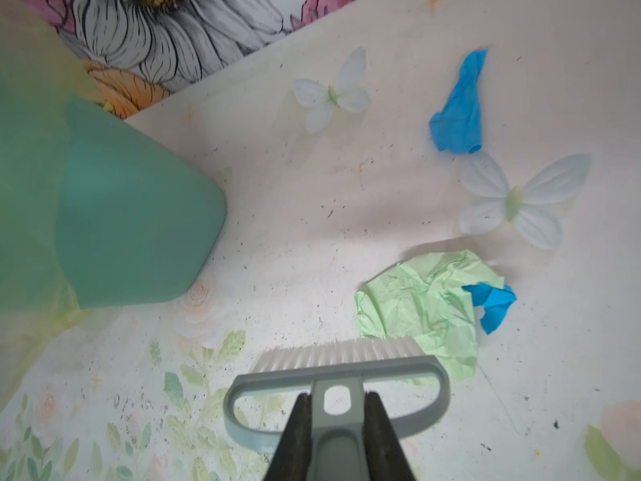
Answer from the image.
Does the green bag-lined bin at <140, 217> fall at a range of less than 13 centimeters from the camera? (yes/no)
no
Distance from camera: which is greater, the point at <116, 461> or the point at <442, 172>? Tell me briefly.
That's the point at <116, 461>.
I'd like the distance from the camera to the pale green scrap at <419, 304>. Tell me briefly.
About 26.5 centimeters from the camera.
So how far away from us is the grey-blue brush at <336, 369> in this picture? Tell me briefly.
Somewhere near 9.5 centimeters.
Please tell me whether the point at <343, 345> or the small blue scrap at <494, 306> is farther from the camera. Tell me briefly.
The small blue scrap at <494, 306> is the farther one.
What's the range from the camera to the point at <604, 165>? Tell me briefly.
22.1 centimeters or so.
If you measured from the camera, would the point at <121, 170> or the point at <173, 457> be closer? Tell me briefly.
The point at <121, 170> is closer to the camera.
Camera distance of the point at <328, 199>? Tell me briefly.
32.9 centimeters from the camera.
